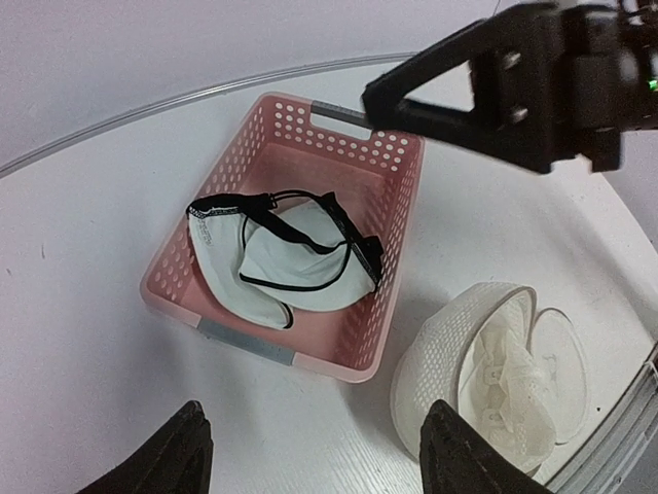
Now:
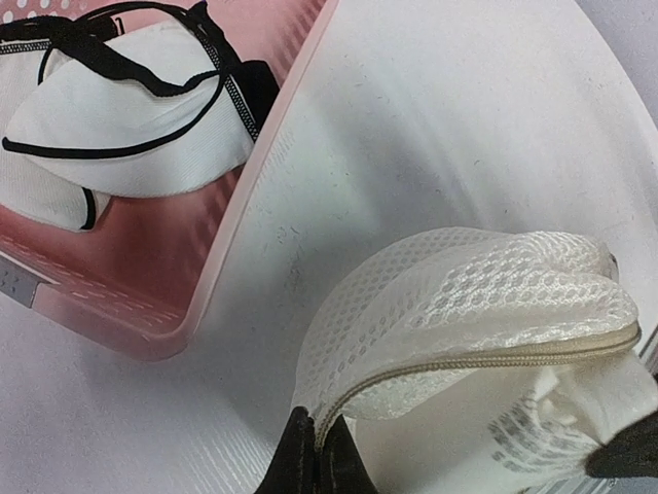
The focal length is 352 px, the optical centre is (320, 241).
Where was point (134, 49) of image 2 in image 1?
[296, 222]
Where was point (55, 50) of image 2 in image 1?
[249, 219]
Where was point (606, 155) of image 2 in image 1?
[585, 254]
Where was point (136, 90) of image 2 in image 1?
[303, 248]
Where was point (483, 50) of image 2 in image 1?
[493, 199]
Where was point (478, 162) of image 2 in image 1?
[493, 278]
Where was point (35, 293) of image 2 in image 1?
[293, 356]
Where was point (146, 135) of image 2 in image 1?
[316, 277]
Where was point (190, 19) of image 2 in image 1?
[324, 202]
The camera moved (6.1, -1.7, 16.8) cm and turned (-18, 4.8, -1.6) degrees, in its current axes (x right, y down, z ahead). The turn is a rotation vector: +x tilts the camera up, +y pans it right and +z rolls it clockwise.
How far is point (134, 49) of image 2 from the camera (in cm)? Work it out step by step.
In image 1: (296, 222)
Lens distortion: too large to triangulate
Depth by eye ~ 17.2 cm
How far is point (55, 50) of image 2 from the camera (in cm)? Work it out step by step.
In image 1: (249, 219)
Lens distortion: too large to triangulate
Depth by eye ~ 14.7 cm
